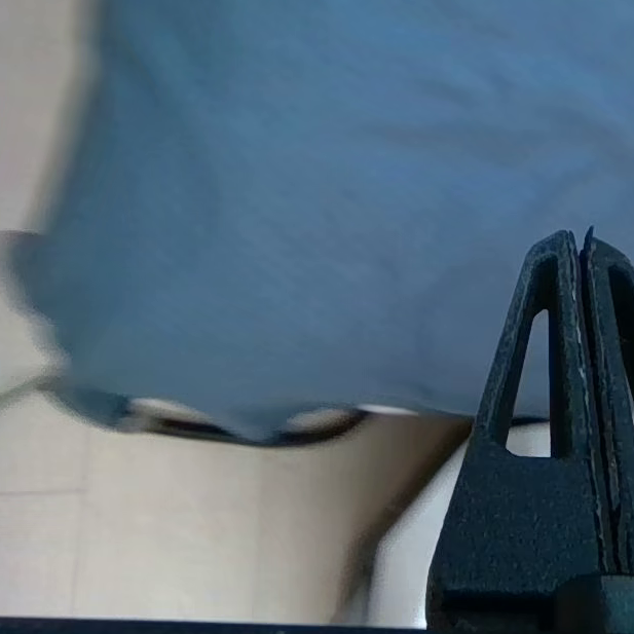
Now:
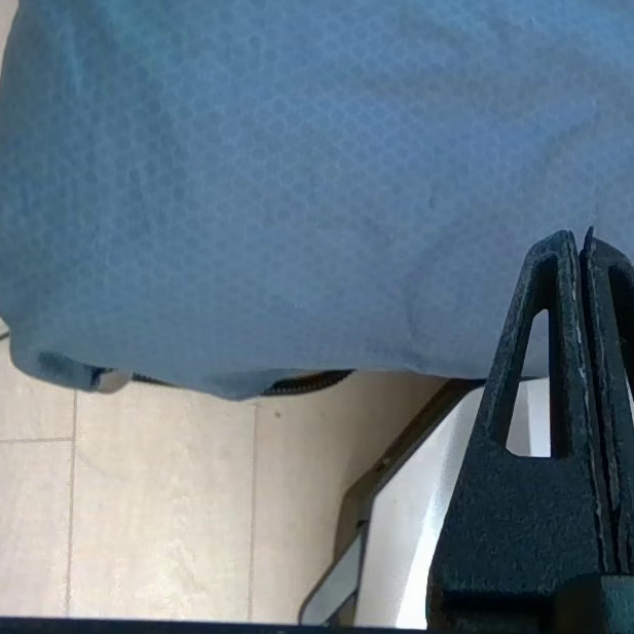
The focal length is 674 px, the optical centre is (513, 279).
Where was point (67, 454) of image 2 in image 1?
[76, 506]
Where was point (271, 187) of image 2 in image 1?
[295, 226]
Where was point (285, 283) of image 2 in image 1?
[304, 314]
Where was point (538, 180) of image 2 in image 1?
[536, 220]
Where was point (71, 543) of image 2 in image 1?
[76, 597]
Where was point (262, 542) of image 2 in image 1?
[266, 596]
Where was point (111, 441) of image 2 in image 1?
[120, 493]
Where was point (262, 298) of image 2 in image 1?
[283, 328]
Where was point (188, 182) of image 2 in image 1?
[221, 221]
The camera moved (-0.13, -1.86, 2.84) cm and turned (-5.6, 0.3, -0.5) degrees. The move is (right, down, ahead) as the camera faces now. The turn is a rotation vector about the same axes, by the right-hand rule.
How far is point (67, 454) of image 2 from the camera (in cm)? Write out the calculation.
In image 1: (76, 506)
Lens distortion: small
Corrected for the turn = (76, 506) rotated by (5.6, -0.3, 0.5) degrees = (81, 432)
Disparity in y = 432 - 454 = -22 px
Pixels from centre = 432 - 279 = 153 px
Depth = (focal length · move down - pixels from centre · move ahead) / disparity = (674 · (-1.86) - 153 · 2.84) / (-22) = (-1253.64 - 434.52) / (-22) = -1688.16 / (-22) = 76.7 cm
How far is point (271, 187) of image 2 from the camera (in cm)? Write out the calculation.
In image 1: (295, 226)
Lens distortion: small
Corrected for the turn = (295, 226) rotated by (5.6, -0.3, 0.5) degrees = (289, 157)
Disparity in y = 157 - 187 = -30 px
Pixels from centre = 157 - 279 = -122 px
Depth = (focal length · move down - pixels from centre · move ahead) / disparity = (674 · (-1.86) - (-122) · 2.84) / (-30) = (-1253.64 - (-346.48)) / (-30) = -907.16 / (-30) = 30.2 cm
